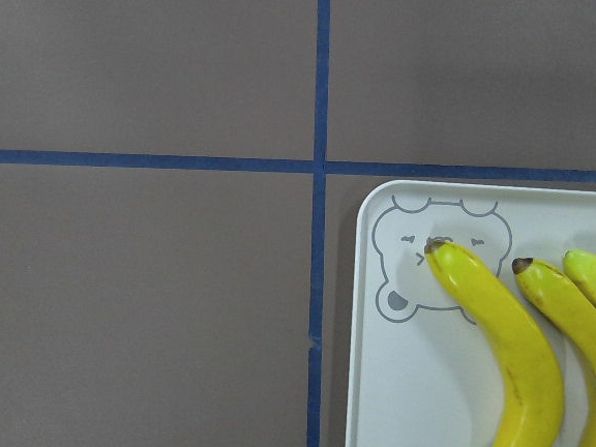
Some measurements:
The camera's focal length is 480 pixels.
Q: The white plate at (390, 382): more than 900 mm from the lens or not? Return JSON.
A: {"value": false}
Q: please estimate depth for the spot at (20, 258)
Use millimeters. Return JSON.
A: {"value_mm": 349}
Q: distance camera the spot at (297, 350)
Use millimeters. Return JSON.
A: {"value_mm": 372}
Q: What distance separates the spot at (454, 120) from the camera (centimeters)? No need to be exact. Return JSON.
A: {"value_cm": 38}
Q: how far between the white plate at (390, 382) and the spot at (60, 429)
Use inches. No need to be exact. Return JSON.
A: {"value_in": 10}
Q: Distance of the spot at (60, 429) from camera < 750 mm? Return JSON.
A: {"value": true}
